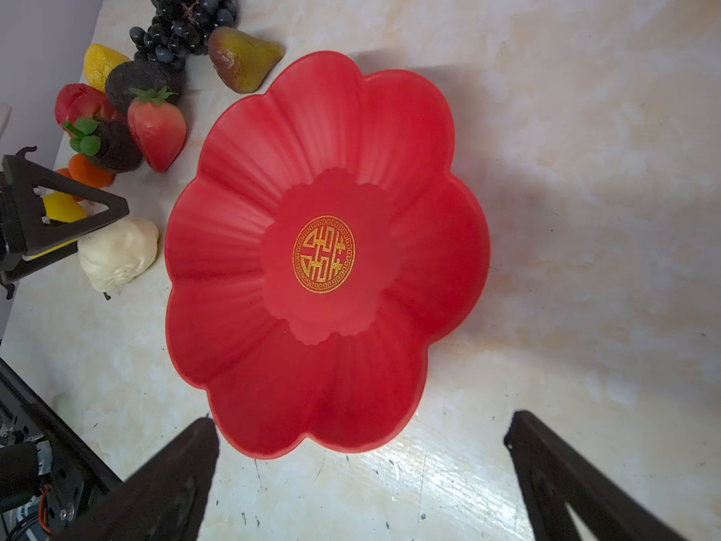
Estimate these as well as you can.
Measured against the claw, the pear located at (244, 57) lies left.
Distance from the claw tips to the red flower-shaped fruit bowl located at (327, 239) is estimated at 17.0 centimeters.
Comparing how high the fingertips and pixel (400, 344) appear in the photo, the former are lower.
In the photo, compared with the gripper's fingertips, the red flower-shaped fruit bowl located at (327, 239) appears higher.
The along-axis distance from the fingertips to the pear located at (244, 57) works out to 26.8 centimeters.
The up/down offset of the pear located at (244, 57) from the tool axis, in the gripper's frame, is 11.9 centimeters up.
